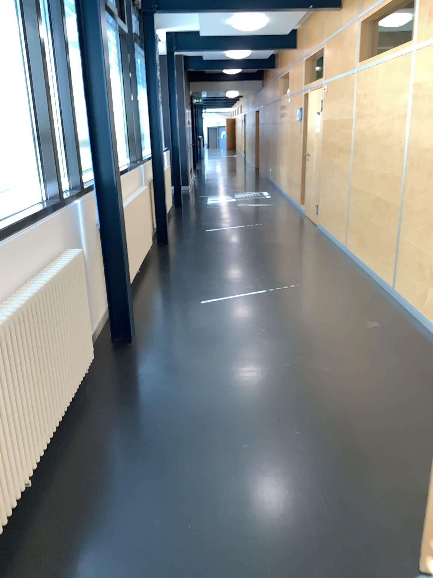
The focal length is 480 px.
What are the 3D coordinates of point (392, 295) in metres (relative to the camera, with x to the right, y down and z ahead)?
(1.62, 0.12, 4.43)

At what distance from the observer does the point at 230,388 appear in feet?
9.68

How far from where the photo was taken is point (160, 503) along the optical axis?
2.06m

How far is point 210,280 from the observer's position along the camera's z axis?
496 centimetres

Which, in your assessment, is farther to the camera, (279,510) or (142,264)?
(142,264)

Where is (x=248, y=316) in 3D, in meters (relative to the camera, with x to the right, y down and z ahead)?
(0.27, 0.28, 4.06)

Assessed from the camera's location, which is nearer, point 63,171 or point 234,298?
point 63,171

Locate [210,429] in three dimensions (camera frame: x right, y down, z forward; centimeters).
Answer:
(-3, 78, 256)

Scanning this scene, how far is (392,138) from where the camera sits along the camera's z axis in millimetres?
4305

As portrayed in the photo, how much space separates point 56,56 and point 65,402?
1977 millimetres

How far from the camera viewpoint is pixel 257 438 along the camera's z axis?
247cm

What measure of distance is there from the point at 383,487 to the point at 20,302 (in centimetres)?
176

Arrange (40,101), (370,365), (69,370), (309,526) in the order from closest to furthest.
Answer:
(309,526)
(69,370)
(40,101)
(370,365)

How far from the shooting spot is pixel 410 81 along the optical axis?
3.93 meters

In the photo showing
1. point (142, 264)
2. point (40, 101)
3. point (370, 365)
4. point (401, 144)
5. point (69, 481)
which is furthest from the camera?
point (142, 264)

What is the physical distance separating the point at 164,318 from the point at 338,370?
5.08ft

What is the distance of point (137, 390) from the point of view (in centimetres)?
294

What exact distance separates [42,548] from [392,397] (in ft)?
6.49

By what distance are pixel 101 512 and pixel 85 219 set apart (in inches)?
81.0

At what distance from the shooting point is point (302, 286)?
4688 mm

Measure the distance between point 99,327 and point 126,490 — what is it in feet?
5.15

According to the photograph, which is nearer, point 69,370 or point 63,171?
point 69,370

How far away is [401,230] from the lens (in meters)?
4.24
